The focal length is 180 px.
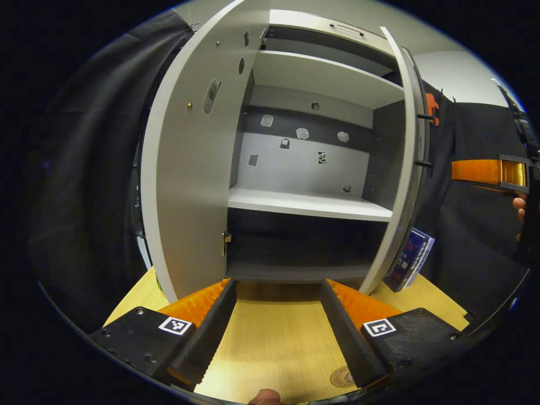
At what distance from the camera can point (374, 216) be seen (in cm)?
35.9

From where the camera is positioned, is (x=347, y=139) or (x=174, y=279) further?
(x=347, y=139)

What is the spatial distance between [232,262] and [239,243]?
0.107m

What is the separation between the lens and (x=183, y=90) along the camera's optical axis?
3.97 inches

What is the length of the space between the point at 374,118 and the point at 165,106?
0.730 m

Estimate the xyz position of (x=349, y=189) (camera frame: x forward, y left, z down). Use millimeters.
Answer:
(631, -297, -58)

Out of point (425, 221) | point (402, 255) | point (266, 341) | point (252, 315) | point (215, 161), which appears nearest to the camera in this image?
point (215, 161)

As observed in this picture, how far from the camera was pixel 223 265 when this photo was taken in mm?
351

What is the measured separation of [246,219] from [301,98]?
532 mm

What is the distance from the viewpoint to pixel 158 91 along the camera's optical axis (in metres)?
0.087

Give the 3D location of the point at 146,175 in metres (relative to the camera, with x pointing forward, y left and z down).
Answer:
(0.104, 0.088, -0.022)

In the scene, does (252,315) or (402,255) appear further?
(402,255)

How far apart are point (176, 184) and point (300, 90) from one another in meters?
0.638

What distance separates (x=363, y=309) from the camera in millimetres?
87

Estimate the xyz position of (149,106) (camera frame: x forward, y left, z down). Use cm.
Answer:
(46.0, 45.1, -40.4)

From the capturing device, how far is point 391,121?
44.7 centimetres

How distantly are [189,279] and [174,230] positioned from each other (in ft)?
0.259

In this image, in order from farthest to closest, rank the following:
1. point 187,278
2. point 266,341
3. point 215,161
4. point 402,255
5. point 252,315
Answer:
point 402,255, point 252,315, point 266,341, point 215,161, point 187,278

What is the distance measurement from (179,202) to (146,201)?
0.128 ft

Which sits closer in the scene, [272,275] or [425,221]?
[272,275]

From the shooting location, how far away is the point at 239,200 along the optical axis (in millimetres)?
373

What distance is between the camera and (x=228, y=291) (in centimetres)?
12.6

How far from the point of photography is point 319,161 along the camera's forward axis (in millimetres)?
608
